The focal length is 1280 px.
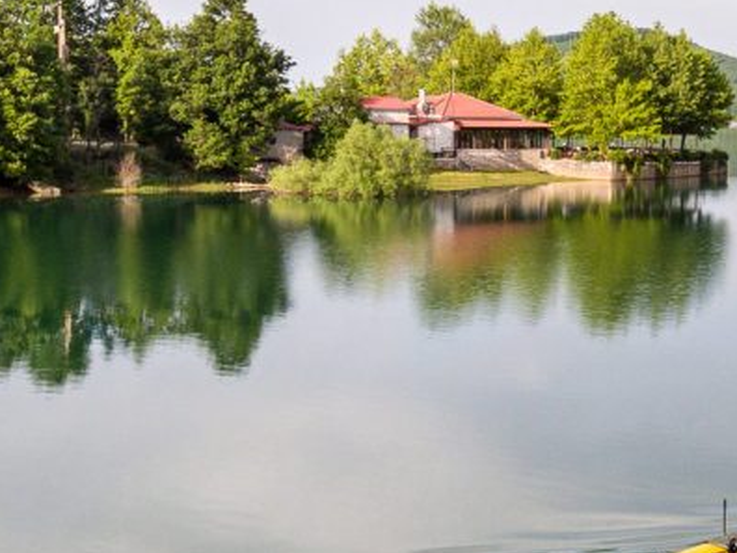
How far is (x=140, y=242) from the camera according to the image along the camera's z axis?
73.2 metres

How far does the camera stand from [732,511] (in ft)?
79.4

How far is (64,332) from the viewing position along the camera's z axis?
4729cm

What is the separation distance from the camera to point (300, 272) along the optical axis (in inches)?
2418

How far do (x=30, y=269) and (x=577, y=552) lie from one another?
45311mm

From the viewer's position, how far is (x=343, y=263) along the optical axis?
6466 cm

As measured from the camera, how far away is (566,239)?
243 feet

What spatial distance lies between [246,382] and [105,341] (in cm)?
896

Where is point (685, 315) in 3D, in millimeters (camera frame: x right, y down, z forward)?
(12060, 1475, 47678)

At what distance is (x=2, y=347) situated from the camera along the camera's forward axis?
4449 centimetres

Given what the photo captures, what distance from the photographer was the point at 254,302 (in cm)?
5329

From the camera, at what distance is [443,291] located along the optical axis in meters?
55.0

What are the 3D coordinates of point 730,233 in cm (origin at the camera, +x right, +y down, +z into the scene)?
(2228, -268, 7699)

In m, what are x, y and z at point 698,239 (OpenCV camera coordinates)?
(19.43, -2.23, 73.82)
